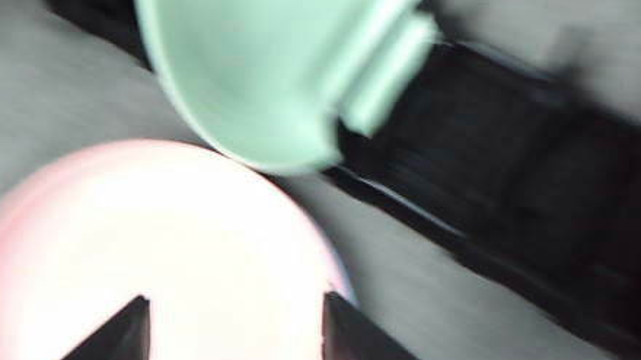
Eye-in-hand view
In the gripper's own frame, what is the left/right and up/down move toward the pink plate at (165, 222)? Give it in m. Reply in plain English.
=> The gripper should go 0.04 m left and 0.10 m down.
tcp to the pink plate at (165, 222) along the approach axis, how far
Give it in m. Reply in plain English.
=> Roughly 0.23 m.
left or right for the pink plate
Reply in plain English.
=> It's left for the pink plate.
